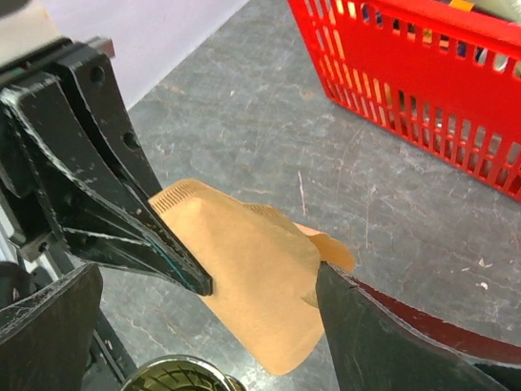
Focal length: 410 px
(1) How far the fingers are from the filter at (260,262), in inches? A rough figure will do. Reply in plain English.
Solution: Measured at the fingertips, my distance to the filter at (260,262) is 2 in.
